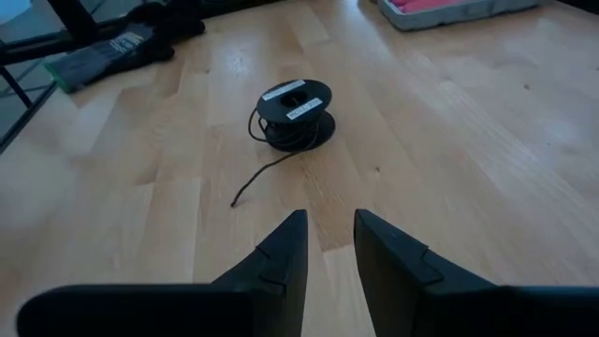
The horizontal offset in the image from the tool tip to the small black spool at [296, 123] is 1.6 centimetres to the left.
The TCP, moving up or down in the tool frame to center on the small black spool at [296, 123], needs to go 0.4 centimetres up.
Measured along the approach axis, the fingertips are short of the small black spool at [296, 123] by 15.1 centimetres.
